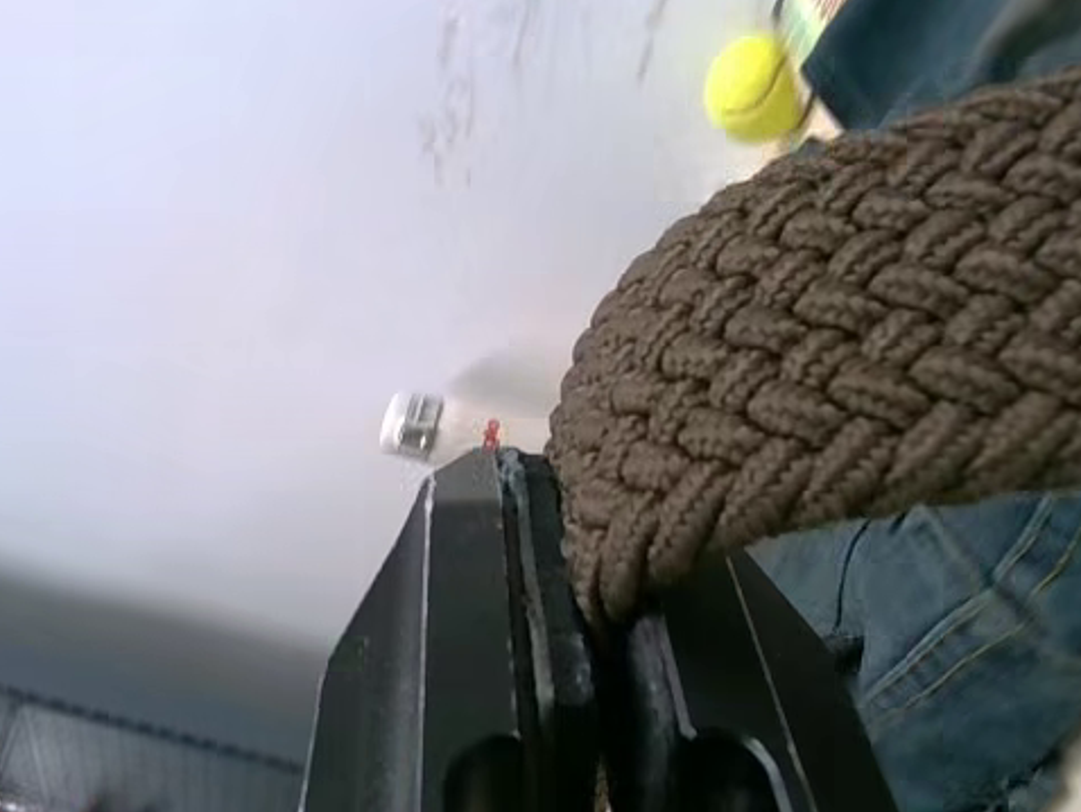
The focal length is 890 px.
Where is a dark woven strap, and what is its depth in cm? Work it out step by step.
Pixel: (957, 306)
Opposite edges: (860, 134), (949, 504)
Size in the image = √((949 − 860)² + (504 − 134)²) = 381 px
Physical size ≈ 2.9 cm
Distance = focal length × physical size ÷ size in the image = 890 × 2.9 ÷ 381 = 6.8 cm
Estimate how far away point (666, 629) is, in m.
0.065
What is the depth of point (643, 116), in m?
0.635
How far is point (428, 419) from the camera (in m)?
0.806
